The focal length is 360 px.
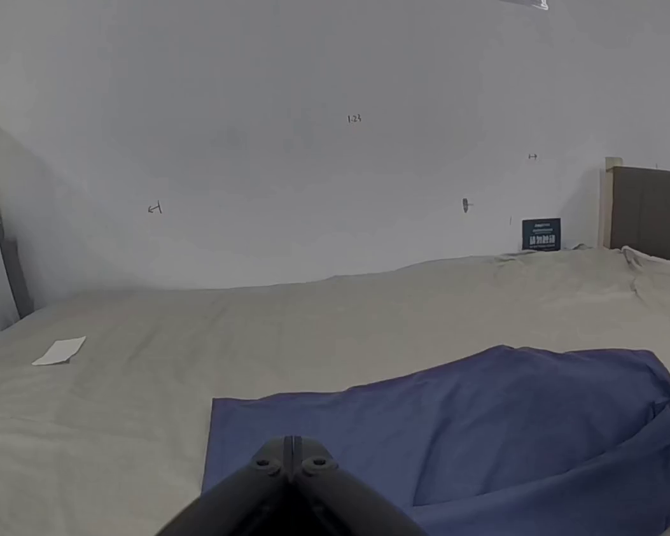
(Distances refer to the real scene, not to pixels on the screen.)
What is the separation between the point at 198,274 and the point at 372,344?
2.260ft

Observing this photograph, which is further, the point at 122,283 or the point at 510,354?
the point at 122,283

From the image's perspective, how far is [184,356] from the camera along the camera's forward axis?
1.986ft

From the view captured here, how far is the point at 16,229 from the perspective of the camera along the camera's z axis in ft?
3.223

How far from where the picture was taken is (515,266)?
972 mm

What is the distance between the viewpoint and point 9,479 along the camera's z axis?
26.6 cm

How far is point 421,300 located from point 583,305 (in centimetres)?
37.7

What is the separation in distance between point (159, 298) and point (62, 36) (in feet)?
3.269

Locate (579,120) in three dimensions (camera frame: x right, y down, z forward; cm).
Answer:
(89.8, -53.2, 105.7)

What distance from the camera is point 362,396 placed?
470 millimetres

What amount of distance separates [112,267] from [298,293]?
665mm

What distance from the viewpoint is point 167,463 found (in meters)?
0.346

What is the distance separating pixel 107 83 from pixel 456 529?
133.7cm

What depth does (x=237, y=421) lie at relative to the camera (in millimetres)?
419

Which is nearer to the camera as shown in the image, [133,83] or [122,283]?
[133,83]

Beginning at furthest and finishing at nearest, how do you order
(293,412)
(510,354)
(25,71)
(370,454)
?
(25,71), (510,354), (293,412), (370,454)

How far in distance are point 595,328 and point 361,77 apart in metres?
0.884

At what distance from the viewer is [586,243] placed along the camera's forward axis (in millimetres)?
1177

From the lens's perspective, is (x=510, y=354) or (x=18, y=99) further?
(x=18, y=99)

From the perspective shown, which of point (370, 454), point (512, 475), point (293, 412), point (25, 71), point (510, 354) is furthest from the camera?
point (25, 71)

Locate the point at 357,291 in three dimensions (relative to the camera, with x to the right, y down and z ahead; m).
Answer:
(0.058, 0.060, 0.907)

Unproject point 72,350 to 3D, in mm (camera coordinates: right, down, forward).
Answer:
(-557, 175, 620)

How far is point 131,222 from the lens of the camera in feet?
3.373
